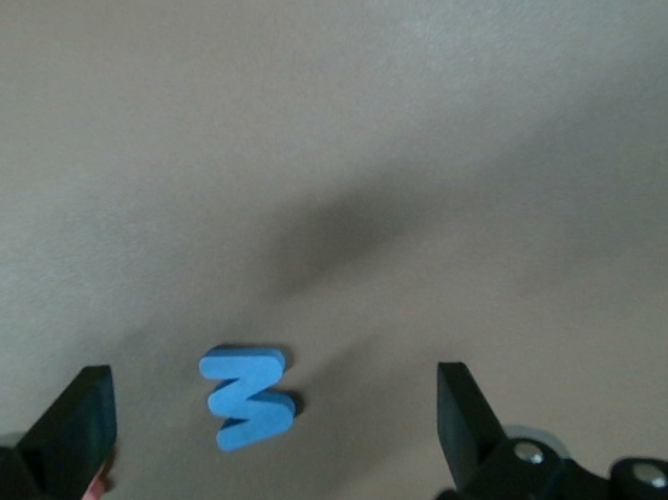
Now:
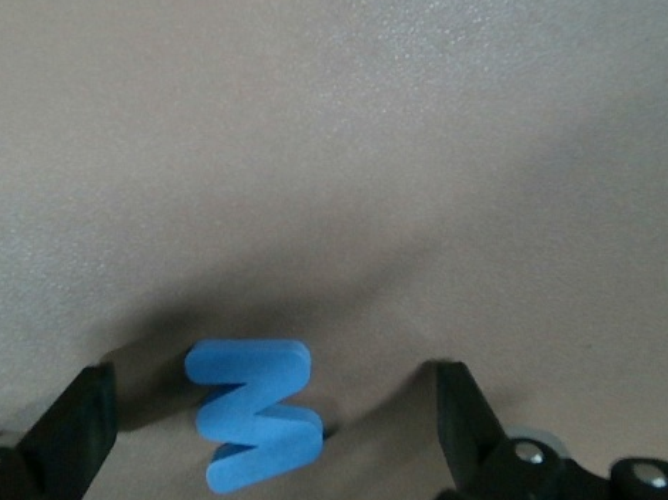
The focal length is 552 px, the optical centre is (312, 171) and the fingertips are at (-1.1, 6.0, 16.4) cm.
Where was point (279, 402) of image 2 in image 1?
[262, 391]
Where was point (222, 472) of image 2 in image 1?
[226, 436]
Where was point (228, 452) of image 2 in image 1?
[230, 424]
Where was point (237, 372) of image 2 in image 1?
[234, 371]
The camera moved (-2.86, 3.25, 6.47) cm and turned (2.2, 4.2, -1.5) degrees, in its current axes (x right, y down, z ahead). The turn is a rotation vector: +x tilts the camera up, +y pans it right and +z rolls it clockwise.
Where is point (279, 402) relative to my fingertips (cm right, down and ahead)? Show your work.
Same point in image 1: (262, 391)
Lens distortion: small
Without the rotation = (262, 391) rotated by (-2.2, -4.2, 1.5) degrees = (213, 416)
Parallax in x = 213 - 279 = -66 px
Pixels from centre = 213 - 312 = -99 px
Depth = (focal length · move right - pixels from centre · move ahead) / parallax = (552 · (-2.86) - (-99) · 6.47) / (-66) = (-1578.72 - (-640.53)) / (-66) = -938.19 / (-66) = 14.2 cm
Right of the camera = (x - centre x) · depth / focal length = (279 - 312) · 14.2 / 552 = -0.8 cm
Down from the camera = (y - centre y) · depth / focal length = (402 - 171) · 14.2 / 552 = 5.9 cm
Offset = (right, down, depth) - fingertips = (-0.8, 5.9, 14.2) - (-1.1, 6.0, 16.4) = (0.3, -0.1, -2.2) cm
Between the fingers? yes
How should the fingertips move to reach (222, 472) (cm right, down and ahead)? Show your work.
Same point in image 1: (226, 436)
Lens distortion: small
Without the rotation = (226, 436) rotated by (-2.2, -4.2, 1.5) degrees = (174, 464)
Parallax in x = 174 - 222 = -48 px
Pixels from centre = 174 - 312 = -138 px
Depth = (focal length · move right - pixels from centre · move ahead) / parallax = (552 · (-2.86) - (-138) · 6.47) / (-48) = (-1578.72 - (-892.86)) / (-48) = -685.86 / (-48) = 14.3 cm
Right of the camera = (x - centre x) · depth / focal length = (222 - 312) · 14.3 / 552 = -2.3 cm
Down from the camera = (y - centre y) · depth / focal length = (472 - 171) · 14.3 / 552 = 7.8 cm
Offset = (right, down, depth) - fingertips = (-2.3, 7.8, 14.3) - (-1.1, 6.0, 16.4) = (-1.2, 1.8, -2.1) cm
Between the fingers? maybe
